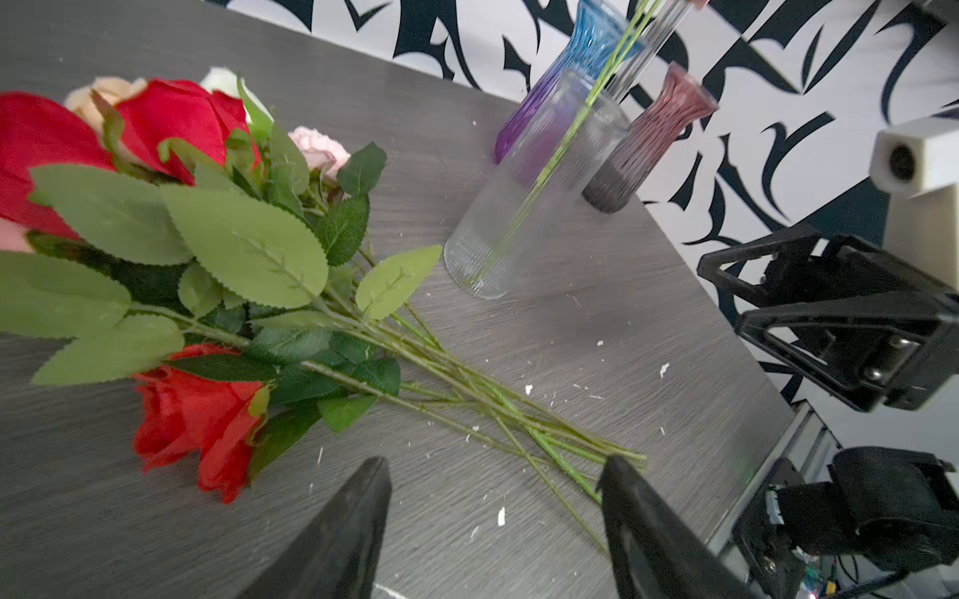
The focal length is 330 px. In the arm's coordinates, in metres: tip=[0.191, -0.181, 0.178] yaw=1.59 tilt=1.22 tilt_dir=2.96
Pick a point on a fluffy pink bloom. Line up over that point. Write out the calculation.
Fluffy pink bloom: at (324, 154)
Going straight down, the gripper lands at: (360, 541)
Error right in the picture ~ -0.101 m
Error up in the picture ~ 0.245 m
Picture right, in the arm's axes = (cos(yaw), sin(yaw)) = (cos(1.59), sin(1.59)) = (-0.019, 1.000)
Picture up, in the arm's axes = (-sin(yaw), cos(yaw)) = (-1.000, -0.019)
Move = error right * picture right + error up * picture up = -0.101 * (-0.019, 1.000) + 0.245 * (-1.000, -0.019) = (-0.243, -0.106) m
Target = tip + move = (0.191, -0.181) + (-0.243, -0.106) = (-0.052, -0.287) m
Distance to move = sqrt((-0.243)**2 + (-0.106)**2) = 0.265 m
Lined up already (within 0.02 m)? 0.265 >= 0.02, so no
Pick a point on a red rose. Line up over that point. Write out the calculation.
Red rose: at (198, 410)
Going straight down, the gripper lands at: (360, 541)
Error right in the picture ~ -0.097 m
Error up in the picture ~ 0.040 m
Picture right, in the arm's axes = (cos(yaw), sin(yaw)) = (cos(1.59), sin(1.59)) = (-0.019, 1.000)
Picture up, in the arm's axes = (-sin(yaw), cos(yaw)) = (-1.000, -0.019)
Move = error right * picture right + error up * picture up = -0.097 * (-0.019, 1.000) + 0.040 * (-1.000, -0.019) = (-0.038, -0.098) m
Target = tip + move = (0.191, -0.181) + (-0.038, -0.098) = (0.153, -0.279) m
Distance to move = sqrt((-0.038)**2 + (-0.098)**2) = 0.105 m
Lined up already (within 0.02 m)? 0.105 >= 0.02, so no
